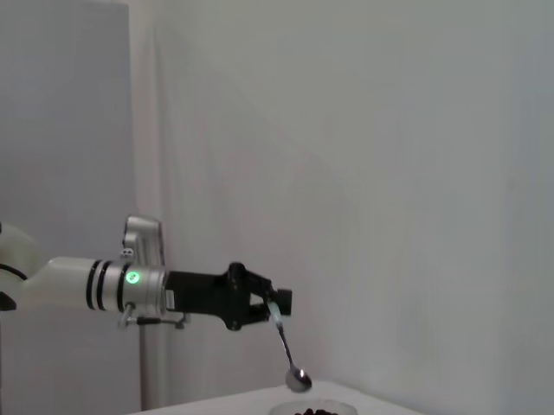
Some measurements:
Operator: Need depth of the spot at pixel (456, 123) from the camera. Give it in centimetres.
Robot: 65.8cm
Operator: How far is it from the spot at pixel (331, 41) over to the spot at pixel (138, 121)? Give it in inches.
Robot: 36.9in
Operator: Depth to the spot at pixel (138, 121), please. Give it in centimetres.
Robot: 162.4cm
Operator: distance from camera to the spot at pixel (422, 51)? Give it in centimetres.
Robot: 69.5cm
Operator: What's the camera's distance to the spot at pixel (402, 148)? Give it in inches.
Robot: 28.8in
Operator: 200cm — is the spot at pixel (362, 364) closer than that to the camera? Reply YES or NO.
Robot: YES
